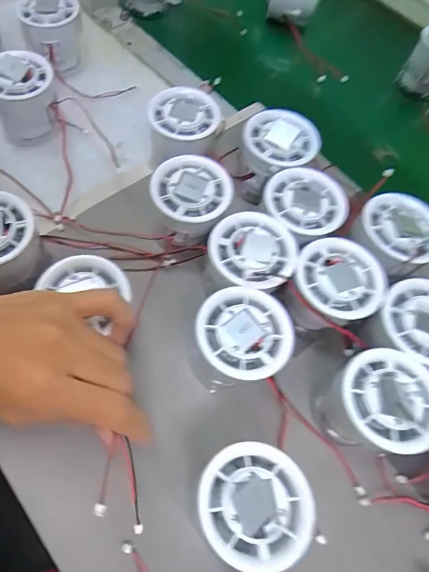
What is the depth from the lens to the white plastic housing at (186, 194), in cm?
30.2
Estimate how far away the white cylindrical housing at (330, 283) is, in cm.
27.9
